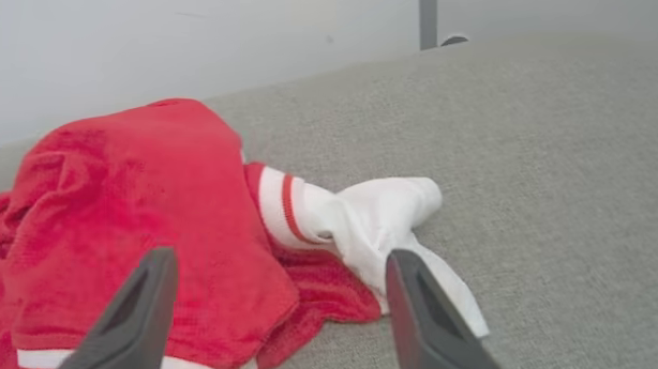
<question>camera to point 102,275 distance pls
(in cm) Return JSON.</question>
<answer>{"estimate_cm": 20.0}</answer>
<question>camera to point 450,126 distance pls
(in cm) Return JSON.</question>
<answer>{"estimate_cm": 34.1}</answer>
<question>camera to point 438,213 distance pls
(in cm) Return JSON.</question>
<answer>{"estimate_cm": 27.9}</answer>
<question>camera to point 0,72 distance pls
(in cm) Return JSON.</question>
<answer>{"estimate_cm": 52.4}</answer>
